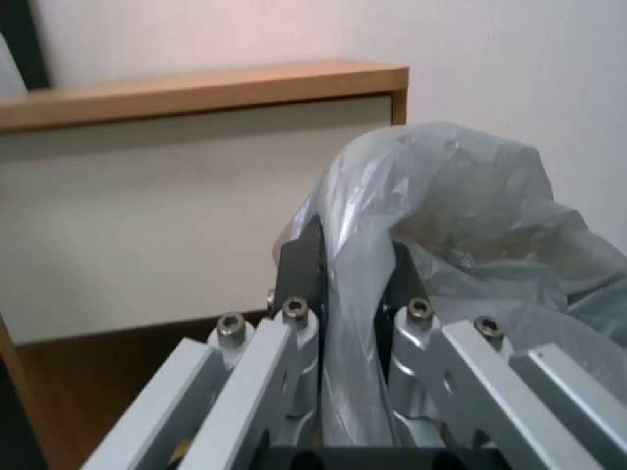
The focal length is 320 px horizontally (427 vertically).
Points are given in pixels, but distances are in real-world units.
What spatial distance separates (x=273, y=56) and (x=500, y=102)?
421 mm

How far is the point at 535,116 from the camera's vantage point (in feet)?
1.975

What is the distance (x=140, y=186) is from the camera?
25.8 centimetres

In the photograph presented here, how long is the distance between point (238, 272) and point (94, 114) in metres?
0.141

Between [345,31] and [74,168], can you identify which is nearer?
[74,168]

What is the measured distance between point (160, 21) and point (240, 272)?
1.346 ft

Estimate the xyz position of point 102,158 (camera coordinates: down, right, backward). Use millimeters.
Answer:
(-45, -165, -246)

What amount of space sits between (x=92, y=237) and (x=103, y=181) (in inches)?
1.66

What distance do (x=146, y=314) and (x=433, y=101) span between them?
529 mm

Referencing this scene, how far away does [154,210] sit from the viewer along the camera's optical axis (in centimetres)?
26.6

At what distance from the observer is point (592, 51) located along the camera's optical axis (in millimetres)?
577

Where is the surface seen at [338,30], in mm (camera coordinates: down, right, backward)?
(-261, 42, -540)

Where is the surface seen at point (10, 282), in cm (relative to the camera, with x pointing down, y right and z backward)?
(3.1, -26.6, -27.7)

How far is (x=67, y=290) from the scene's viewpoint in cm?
28.2

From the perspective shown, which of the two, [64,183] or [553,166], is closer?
[64,183]

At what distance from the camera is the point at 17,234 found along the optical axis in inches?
10.41

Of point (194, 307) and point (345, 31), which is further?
point (345, 31)

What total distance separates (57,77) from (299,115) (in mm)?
521

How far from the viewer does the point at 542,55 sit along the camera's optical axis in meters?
0.573

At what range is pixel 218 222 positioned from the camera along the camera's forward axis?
275mm

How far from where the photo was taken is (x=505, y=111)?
596mm
